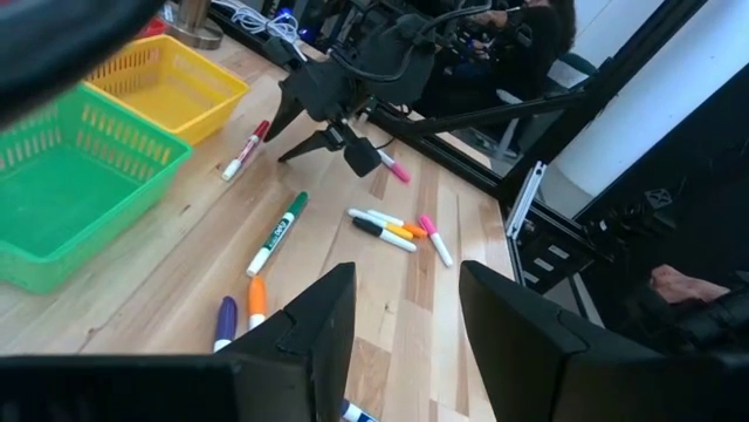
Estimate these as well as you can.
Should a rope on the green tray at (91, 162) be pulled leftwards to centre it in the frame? No.
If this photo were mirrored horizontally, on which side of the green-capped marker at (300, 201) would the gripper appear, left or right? Left.
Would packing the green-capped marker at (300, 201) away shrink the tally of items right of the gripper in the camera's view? No.
